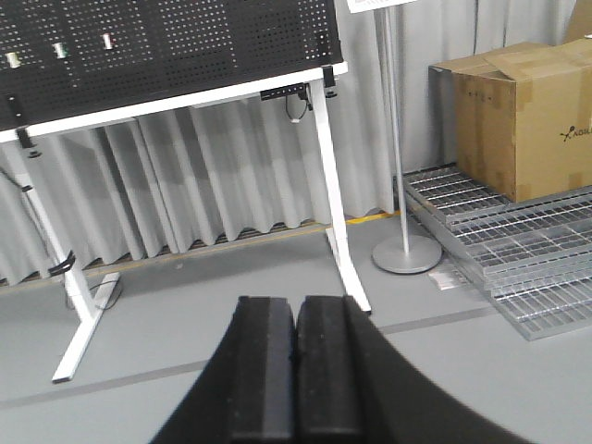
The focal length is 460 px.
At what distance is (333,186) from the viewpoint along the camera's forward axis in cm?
168.9

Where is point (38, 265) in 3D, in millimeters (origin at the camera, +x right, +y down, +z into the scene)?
(-1210, 274, 2183)

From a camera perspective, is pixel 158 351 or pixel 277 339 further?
pixel 158 351

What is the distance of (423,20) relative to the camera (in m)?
2.047

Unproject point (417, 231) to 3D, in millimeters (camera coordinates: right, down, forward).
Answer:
(546, 107, 2045)

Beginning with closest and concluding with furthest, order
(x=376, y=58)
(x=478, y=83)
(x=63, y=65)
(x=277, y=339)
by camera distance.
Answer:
(x=277, y=339) < (x=63, y=65) < (x=478, y=83) < (x=376, y=58)

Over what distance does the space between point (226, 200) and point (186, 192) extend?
0.186 meters

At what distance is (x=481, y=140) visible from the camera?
5.963 feet

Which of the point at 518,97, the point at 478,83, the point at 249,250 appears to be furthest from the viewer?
the point at 249,250

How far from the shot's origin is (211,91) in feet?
4.227

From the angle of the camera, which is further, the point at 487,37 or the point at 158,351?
the point at 487,37

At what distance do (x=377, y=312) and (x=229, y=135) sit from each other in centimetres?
100.8

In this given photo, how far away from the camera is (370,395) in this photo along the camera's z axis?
0.079 meters

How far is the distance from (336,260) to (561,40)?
1.430 meters

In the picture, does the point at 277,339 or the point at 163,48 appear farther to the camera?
the point at 163,48

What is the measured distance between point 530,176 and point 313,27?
0.977 metres

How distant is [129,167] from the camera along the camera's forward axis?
204.6cm

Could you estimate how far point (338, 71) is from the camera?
1.303 meters

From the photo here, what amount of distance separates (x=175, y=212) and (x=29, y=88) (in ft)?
3.153

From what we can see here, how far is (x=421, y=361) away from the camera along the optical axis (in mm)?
1335

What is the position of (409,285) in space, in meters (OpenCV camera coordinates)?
(0.422, 0.287, 1.698)

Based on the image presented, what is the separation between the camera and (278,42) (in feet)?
4.182

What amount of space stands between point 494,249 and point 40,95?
4.883 feet
